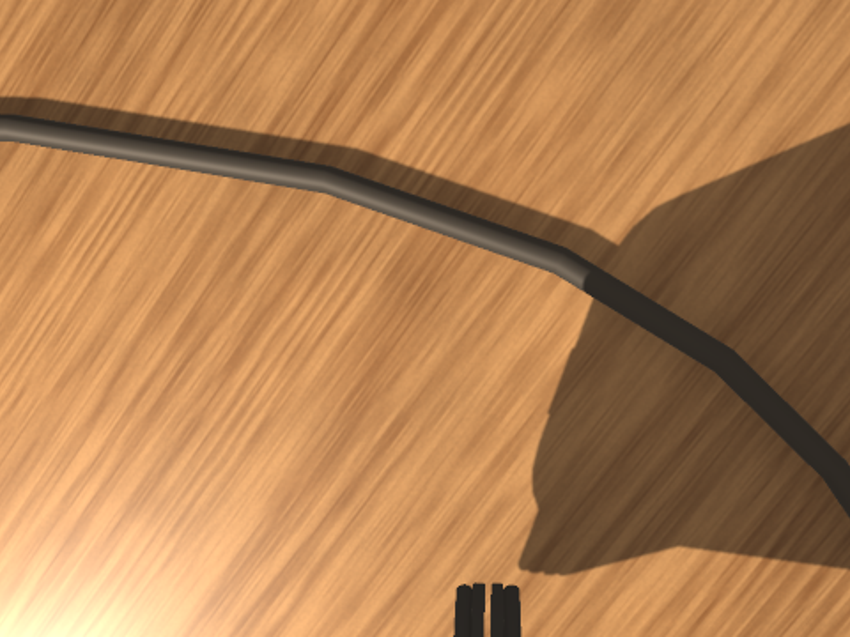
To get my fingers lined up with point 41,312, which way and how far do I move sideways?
0.089m to the left
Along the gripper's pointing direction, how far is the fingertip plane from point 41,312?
Around 0.039m
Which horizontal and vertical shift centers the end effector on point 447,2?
0.008m to the left and 0.095m up
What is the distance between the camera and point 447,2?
Around 0.153m
